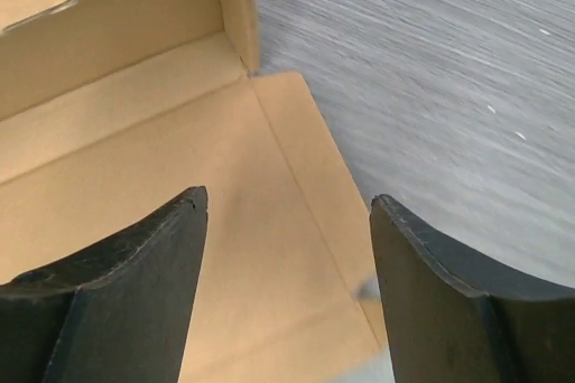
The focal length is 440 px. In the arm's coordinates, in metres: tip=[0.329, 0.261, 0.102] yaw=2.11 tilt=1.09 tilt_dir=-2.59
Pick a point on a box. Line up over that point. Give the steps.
Box: pixel (98, 93)
Going straight down, the gripper lands at: (293, 216)
Gap right in the image ~ -0.107 m
Gap up in the image ~ 0.065 m
Image right, in the arm's axes = (cos(yaw), sin(yaw)) = (cos(2.11), sin(2.11)) = (-0.513, 0.858)
Image up, in the arm's axes = (-sin(yaw), cos(yaw)) = (-0.858, -0.513)
Move = gap right * image right + gap up * image up = -0.107 * (-0.513, 0.858) + 0.065 * (-0.858, -0.513) = (-0.001, -0.125) m
New position = tip + move = (0.329, 0.261) + (-0.001, -0.125) = (0.328, 0.136) m
Length of the move = sqrt((-0.001)**2 + (-0.125)**2) = 0.125 m
Lined up to begin with (within 0.02 m)? 0.125 >= 0.02, so no
